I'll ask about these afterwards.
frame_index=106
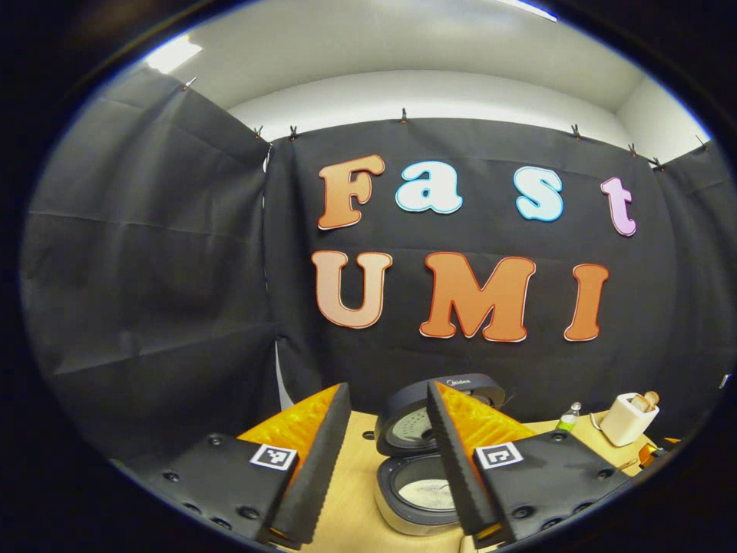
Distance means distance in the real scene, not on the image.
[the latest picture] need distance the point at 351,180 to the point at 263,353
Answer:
about 0.874 m
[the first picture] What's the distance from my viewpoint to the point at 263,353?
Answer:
about 0.913 m
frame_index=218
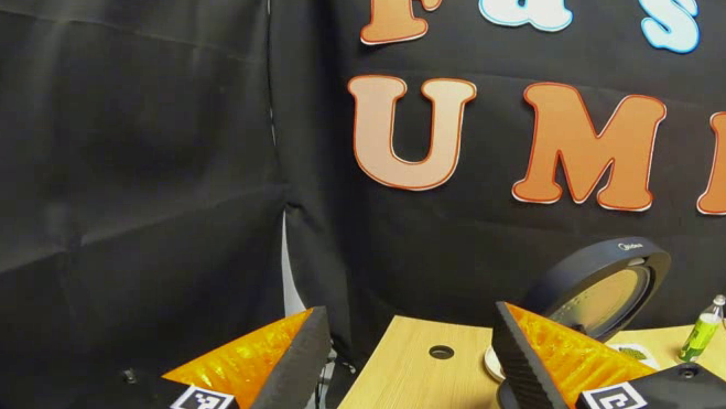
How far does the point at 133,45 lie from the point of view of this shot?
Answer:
about 0.492 m
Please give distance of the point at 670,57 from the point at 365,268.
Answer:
about 1.091 m
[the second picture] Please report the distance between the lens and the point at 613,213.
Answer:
about 0.679 m
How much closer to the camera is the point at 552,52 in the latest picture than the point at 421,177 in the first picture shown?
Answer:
0.144 m
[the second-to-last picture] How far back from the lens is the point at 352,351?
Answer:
about 0.907 m
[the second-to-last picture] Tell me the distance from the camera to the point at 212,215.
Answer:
about 0.735 m
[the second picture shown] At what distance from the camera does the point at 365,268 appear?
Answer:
about 1.074 m
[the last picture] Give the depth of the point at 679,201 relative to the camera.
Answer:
about 0.602 m
